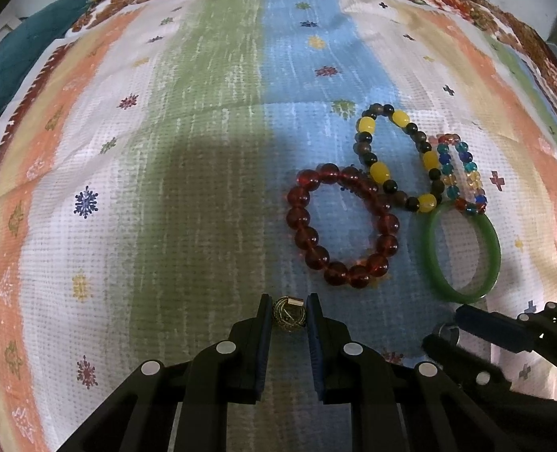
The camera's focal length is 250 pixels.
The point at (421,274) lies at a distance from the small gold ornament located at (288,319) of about 8.5 cm.
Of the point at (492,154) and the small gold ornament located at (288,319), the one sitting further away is the point at (492,154).
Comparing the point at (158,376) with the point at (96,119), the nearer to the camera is the point at (158,376).
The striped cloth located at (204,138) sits 15.7 cm from the camera.
